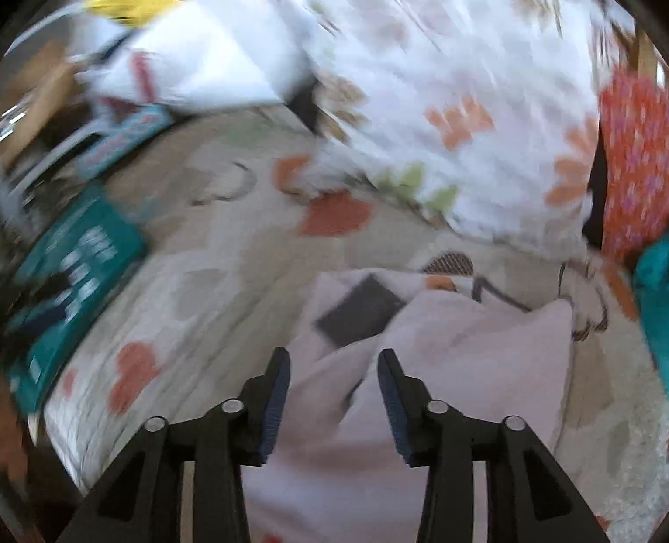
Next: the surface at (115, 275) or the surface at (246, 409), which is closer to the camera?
The surface at (246, 409)
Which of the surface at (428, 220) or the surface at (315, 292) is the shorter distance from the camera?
The surface at (315, 292)
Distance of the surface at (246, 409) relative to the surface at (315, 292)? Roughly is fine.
About 19 centimetres
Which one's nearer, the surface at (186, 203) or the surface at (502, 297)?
The surface at (502, 297)
